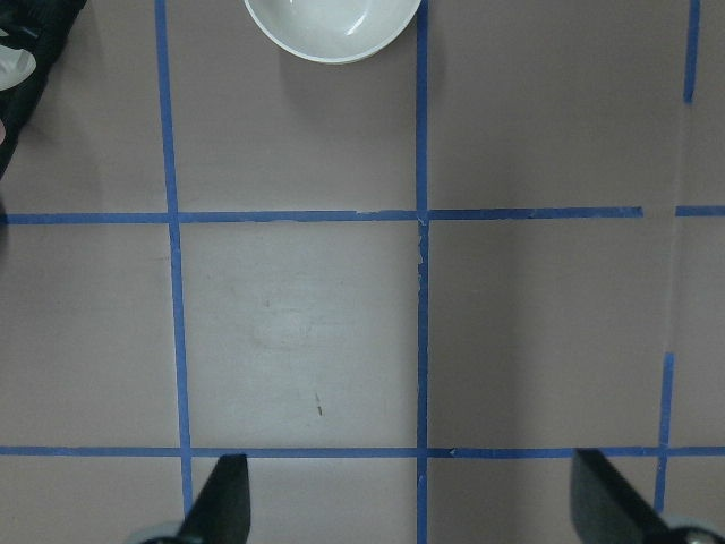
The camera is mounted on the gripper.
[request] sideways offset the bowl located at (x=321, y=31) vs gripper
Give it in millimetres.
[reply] 55 left
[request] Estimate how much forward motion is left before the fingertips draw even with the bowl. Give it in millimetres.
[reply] 345
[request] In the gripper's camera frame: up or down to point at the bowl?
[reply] up
